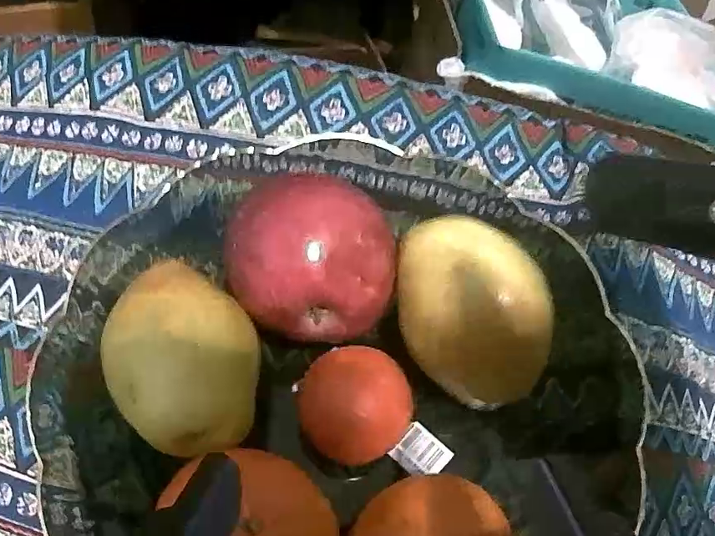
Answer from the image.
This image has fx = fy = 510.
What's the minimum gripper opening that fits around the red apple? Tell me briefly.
roughly 67 millimetres
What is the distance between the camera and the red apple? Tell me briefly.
Roughly 186 millimetres from the viewpoint.
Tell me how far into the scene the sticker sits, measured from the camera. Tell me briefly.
Roughly 223 millimetres.
